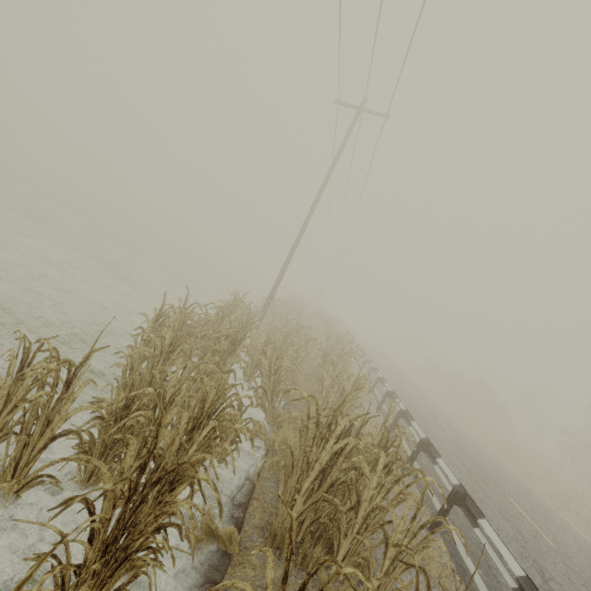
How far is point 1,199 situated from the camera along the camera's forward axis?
13.8 metres

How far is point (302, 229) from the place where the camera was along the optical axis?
14.6 metres

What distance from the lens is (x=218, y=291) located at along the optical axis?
65.2 feet

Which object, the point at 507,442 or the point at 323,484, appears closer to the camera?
the point at 323,484

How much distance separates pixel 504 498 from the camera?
8.79m

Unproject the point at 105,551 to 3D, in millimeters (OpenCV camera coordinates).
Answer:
(-1387, 1873, 2160)

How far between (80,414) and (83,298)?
16.1ft

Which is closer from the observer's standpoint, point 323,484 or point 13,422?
point 13,422

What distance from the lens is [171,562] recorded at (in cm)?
313

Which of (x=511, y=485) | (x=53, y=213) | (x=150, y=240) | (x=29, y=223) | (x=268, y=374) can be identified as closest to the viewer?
(x=268, y=374)

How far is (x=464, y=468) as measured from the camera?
951cm

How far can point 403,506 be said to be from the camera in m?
5.83

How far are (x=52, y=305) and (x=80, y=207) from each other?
21.9m

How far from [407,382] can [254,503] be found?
21.2 meters

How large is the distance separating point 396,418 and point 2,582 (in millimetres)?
9093

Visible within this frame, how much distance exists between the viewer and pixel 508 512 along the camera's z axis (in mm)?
7875

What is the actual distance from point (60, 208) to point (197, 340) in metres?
19.2

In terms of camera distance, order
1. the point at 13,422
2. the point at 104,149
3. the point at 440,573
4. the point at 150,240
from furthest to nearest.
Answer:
the point at 104,149 → the point at 150,240 → the point at 440,573 → the point at 13,422

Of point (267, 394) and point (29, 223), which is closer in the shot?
point (267, 394)

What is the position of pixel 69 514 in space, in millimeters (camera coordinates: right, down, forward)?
(-2367, 2299, 3098)

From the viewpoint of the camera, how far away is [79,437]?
277 cm

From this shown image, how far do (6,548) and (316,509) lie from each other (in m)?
3.03
